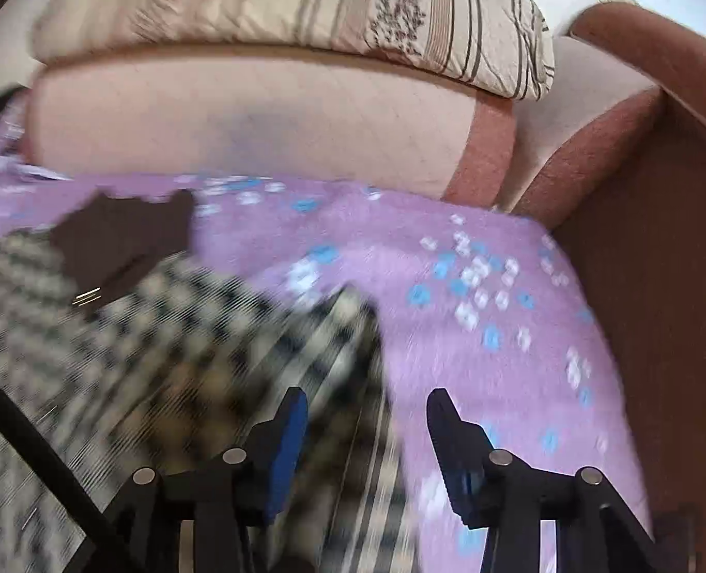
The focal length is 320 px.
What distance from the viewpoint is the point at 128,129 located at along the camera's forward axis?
12.74 inches

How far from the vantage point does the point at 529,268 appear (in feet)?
1.22

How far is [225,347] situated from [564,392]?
321 mm

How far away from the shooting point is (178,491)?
2.36 inches

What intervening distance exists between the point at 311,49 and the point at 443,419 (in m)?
0.40

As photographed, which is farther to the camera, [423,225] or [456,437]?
[423,225]

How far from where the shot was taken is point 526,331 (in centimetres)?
30.1

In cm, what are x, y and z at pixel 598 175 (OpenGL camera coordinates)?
(43.2, 21.0, -41.7)

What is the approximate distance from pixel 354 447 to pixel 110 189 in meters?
0.39

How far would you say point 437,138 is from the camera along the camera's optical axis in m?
0.40

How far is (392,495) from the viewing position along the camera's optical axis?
0.583 ft

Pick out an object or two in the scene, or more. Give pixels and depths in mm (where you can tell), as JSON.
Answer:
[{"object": "bedspread", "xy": [476, 319], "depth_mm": 292}, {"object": "brown side board", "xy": [683, 293]}, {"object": "coat", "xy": [166, 344], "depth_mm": 185}]

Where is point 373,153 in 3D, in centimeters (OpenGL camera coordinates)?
(2.6, 18.2, -40.6)

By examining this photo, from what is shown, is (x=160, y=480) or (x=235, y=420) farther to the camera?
(x=235, y=420)

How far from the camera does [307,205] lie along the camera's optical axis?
1.071 feet

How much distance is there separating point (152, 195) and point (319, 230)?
0.20 meters

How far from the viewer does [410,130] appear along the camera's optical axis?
15.38 inches
